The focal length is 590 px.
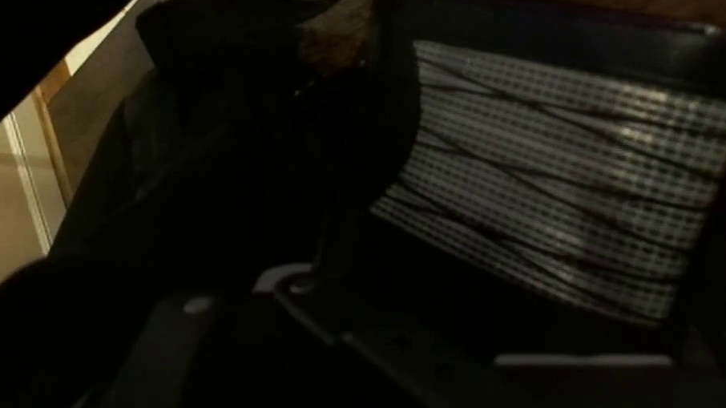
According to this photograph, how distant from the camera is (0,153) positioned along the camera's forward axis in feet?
8.862

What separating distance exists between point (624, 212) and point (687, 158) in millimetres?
18

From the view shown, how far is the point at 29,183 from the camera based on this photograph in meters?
2.729

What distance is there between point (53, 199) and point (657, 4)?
300.1 cm

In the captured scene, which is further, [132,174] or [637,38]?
[132,174]

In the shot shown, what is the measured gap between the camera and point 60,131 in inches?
19.53

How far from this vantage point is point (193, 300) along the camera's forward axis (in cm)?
11.0

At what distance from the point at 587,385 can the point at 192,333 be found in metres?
0.065

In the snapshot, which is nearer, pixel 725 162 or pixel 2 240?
pixel 725 162

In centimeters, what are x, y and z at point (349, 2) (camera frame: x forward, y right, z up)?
(23.2, -0.5, 8.0)

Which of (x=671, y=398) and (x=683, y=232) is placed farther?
(x=683, y=232)

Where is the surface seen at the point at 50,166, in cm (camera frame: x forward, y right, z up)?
(279.5, -141.8, 17.5)

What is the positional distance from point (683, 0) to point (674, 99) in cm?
4.1

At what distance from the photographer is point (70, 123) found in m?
0.475

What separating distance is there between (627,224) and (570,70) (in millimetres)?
39

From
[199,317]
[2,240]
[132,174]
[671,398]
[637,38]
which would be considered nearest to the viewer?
[671,398]

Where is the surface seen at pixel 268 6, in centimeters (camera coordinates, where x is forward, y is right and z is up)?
(26.3, -4.2, 8.8)

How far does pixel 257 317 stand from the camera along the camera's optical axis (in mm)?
116

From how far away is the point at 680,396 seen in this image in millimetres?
87

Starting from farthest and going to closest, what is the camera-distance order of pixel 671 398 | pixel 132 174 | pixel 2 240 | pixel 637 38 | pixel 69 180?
pixel 2 240, pixel 69 180, pixel 132 174, pixel 637 38, pixel 671 398

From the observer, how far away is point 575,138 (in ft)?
0.449

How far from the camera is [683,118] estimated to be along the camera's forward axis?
0.122m

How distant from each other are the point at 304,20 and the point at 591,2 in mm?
129
